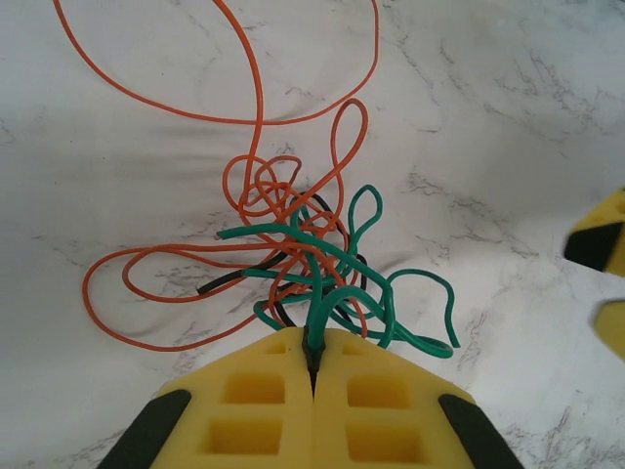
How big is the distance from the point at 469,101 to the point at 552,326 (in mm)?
172

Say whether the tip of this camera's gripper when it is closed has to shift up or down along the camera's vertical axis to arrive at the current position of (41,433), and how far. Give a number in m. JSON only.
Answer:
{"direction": "down", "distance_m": 0.044}

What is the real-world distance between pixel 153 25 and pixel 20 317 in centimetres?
14.1

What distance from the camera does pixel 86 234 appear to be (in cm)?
15.6

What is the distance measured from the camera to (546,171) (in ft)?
0.968

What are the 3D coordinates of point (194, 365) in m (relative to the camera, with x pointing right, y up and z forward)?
(-0.051, -0.058, 0.167)

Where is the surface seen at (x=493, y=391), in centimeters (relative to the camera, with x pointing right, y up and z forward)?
(11.6, -9.9, 23.9)

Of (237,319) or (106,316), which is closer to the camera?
(106,316)

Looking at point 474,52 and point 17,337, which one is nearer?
point 17,337

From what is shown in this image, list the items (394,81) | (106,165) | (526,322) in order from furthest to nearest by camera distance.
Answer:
(526,322) → (394,81) → (106,165)

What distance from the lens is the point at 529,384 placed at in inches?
9.97

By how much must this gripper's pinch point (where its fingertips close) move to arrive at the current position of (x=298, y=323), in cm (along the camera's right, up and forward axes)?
(-0.7, -1.5, 9.5)

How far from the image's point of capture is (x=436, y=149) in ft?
0.811

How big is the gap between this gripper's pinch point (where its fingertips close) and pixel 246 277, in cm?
8.7

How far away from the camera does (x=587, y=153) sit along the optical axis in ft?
1.059

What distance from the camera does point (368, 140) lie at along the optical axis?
0.225m

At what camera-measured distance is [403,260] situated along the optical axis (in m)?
0.223

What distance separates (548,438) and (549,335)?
2.65 inches

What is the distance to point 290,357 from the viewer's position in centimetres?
7.7

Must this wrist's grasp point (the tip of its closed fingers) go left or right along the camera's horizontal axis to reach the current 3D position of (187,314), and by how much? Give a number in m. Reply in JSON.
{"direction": "left", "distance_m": 0.056}

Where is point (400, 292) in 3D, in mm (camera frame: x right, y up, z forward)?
(52, -34, 219)

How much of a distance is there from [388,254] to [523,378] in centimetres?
13.4

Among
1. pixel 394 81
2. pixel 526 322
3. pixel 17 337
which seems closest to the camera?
pixel 17 337

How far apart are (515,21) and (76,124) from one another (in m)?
0.328

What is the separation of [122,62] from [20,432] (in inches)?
6.14

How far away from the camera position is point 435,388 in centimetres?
6.6

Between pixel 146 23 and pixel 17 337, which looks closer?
pixel 17 337
